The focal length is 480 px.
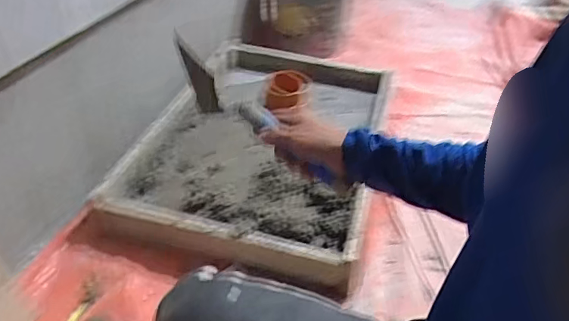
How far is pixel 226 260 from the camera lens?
2.935 ft

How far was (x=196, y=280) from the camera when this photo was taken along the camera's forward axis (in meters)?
0.447

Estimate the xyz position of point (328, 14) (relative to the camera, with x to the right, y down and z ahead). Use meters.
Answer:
(0.132, -0.442, 1.445)

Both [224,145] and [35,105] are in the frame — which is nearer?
[35,105]

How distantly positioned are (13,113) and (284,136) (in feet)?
1.619

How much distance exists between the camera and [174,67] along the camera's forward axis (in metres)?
1.161

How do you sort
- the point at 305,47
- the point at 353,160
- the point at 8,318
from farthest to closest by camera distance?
1. the point at 305,47
2. the point at 8,318
3. the point at 353,160

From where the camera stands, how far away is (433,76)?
143.9cm

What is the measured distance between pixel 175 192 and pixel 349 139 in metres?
0.625

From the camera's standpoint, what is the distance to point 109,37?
2.937ft

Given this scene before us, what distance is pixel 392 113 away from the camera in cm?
130.2

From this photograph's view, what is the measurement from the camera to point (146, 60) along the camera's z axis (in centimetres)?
106.7

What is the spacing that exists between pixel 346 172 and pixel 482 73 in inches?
44.44

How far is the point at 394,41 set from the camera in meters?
1.476

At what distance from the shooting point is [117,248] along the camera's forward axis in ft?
3.041

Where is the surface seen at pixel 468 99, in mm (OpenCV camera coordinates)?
(529, -175, 1368)

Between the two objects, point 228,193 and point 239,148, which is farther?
point 239,148

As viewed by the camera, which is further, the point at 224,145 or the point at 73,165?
the point at 224,145

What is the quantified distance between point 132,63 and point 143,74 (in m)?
0.071

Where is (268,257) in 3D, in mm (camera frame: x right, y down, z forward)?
(-28, 175, 865)

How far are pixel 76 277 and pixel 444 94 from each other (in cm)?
106.7

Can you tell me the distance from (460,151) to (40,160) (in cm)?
74.0

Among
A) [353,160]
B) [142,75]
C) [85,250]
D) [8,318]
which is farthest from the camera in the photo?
[142,75]
